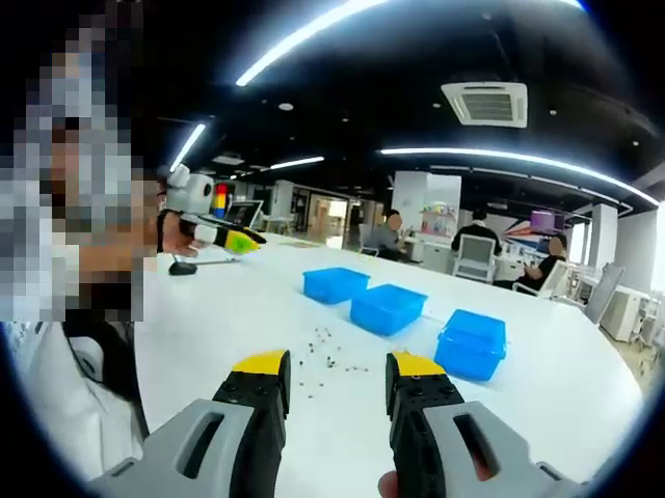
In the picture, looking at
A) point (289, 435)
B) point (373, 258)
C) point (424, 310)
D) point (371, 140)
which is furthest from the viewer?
point (371, 140)

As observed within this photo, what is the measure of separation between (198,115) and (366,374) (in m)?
4.345

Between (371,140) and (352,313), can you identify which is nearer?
(352,313)

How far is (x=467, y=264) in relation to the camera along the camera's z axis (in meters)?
2.282

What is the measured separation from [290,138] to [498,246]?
13.118ft

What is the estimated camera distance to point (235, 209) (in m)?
1.000

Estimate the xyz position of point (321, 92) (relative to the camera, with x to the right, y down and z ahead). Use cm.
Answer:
(-20.5, -206.2, 232.3)

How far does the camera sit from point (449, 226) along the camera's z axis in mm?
3569

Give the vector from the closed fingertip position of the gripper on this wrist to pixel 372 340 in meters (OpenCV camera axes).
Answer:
(0.054, 0.112, 0.254)

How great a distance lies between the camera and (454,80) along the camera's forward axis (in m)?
1.435

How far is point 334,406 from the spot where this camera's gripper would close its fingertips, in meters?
0.158

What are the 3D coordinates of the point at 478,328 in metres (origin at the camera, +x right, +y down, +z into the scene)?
(0.305, 0.168, 0.384)

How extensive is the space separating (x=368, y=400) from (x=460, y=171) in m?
5.228

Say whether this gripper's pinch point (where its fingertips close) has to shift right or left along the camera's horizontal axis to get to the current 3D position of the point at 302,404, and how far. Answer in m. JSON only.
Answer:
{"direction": "left", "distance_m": 0.052}

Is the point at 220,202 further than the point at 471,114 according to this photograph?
No

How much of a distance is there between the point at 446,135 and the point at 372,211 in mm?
2334

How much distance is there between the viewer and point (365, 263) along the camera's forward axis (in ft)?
3.645

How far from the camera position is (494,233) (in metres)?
2.091

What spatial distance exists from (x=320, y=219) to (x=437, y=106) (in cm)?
326.9

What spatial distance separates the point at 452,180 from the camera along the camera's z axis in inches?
142.72

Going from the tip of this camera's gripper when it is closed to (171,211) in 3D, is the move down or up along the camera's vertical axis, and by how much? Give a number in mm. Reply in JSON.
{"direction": "up", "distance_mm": 118}

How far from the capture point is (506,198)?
3.950 m

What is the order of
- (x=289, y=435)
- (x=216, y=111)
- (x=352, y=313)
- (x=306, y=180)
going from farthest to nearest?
(x=306, y=180) > (x=216, y=111) > (x=352, y=313) > (x=289, y=435)

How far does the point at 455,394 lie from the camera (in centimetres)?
6.3

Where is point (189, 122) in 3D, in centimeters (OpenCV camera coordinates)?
(-279.1, -242.4, 293.1)

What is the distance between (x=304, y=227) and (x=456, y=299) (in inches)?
168.64

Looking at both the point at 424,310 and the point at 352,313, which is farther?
the point at 424,310
